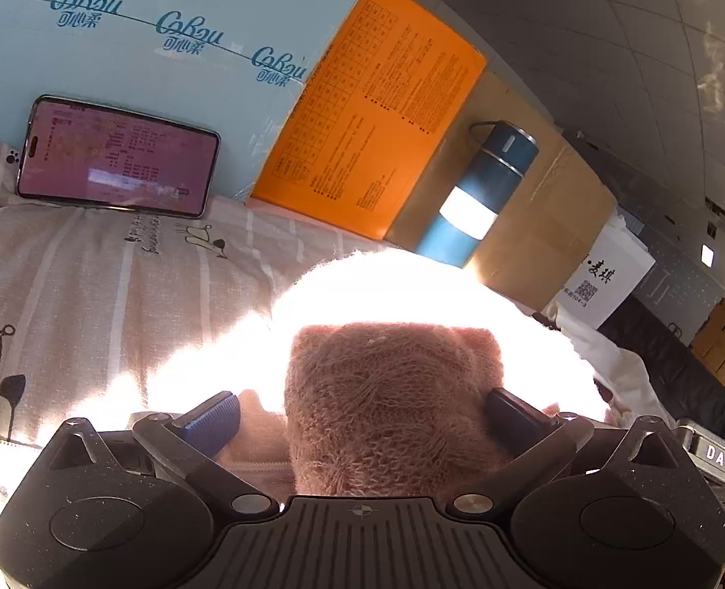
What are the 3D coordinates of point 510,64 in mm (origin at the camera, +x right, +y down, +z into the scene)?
(2010, -3154, 4205)

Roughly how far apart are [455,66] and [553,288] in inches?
18.55

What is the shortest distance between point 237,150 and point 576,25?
3522 millimetres

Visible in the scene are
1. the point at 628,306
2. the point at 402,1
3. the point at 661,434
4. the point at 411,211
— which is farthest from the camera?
the point at 628,306

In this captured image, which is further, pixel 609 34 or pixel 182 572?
pixel 609 34

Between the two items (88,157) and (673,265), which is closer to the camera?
(88,157)

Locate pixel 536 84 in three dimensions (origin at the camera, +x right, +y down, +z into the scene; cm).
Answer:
(242.6, -295.2, 430.6)

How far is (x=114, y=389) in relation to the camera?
0.375 feet

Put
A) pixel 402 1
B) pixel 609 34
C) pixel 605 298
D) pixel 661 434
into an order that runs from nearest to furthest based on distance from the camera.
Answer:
1. pixel 661 434
2. pixel 402 1
3. pixel 605 298
4. pixel 609 34

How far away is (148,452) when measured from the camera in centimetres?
7.7

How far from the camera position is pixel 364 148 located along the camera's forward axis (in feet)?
1.357

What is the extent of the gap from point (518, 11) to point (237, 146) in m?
3.864

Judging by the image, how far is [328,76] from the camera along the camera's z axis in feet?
1.150

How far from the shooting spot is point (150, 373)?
0.432 feet

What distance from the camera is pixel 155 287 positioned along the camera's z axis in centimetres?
17.5

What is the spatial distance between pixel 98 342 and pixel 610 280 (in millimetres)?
906

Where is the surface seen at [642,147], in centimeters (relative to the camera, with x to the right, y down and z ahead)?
(355.2, -189.7, 358.1)

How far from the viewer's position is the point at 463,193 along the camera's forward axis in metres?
0.432

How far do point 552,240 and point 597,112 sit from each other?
465.5 cm

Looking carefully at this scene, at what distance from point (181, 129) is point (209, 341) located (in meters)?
0.186

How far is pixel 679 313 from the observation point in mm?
4370

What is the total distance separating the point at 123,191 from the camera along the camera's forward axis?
231mm

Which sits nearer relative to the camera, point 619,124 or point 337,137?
point 337,137
